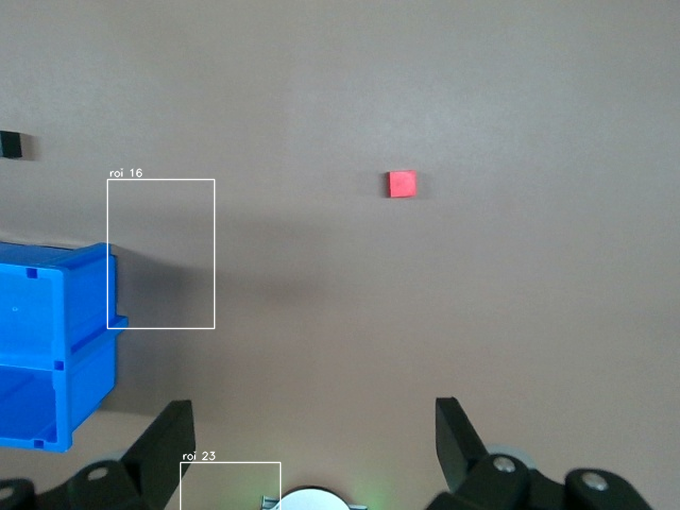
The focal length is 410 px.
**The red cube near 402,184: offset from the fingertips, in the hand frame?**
right 9.7cm, up 11.0cm and forward 41.9cm

